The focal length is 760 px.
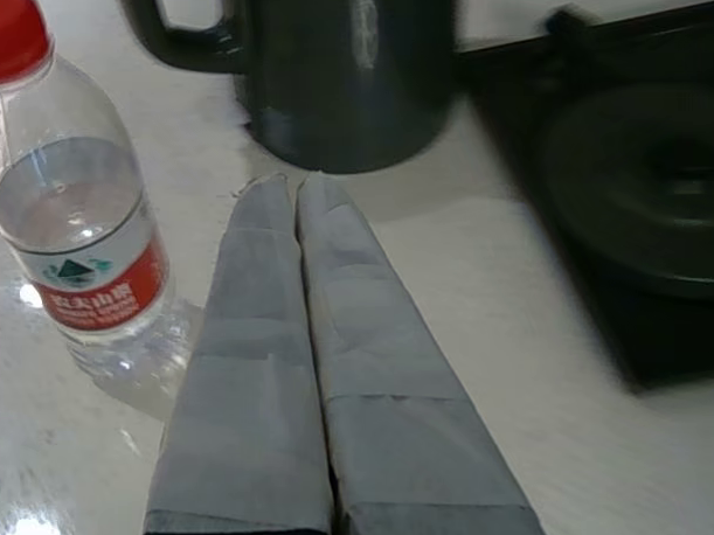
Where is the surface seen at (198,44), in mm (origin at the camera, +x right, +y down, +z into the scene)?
(-87, -121, 399)

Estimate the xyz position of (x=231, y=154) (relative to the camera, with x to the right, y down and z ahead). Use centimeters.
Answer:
(-8.2, -7.3, 47.9)

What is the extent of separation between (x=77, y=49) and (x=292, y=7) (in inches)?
10.00

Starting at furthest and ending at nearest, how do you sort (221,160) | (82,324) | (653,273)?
(221,160) > (653,273) > (82,324)

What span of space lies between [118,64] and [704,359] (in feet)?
1.366

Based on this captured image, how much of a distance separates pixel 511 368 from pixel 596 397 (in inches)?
1.55

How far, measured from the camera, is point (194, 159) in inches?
18.85

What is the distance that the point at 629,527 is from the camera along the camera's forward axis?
0.345 meters

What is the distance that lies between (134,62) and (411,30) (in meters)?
0.237

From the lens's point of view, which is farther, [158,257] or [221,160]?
[221,160]

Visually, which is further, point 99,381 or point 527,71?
point 527,71

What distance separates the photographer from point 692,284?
1.288 feet

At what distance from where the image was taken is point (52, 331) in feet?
1.329

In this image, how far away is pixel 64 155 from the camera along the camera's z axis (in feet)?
0.888

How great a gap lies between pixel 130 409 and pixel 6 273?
0.129 metres

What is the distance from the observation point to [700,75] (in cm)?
49.0

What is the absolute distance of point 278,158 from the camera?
0.475 m

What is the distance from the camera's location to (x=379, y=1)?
0.379m

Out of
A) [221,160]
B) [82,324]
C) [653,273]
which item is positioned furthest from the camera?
[221,160]

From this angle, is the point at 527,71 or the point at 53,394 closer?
the point at 53,394

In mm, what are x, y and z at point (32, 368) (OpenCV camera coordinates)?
(-177, 55, 391)

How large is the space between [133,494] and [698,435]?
25.7 cm

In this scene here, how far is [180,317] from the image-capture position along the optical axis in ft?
1.327
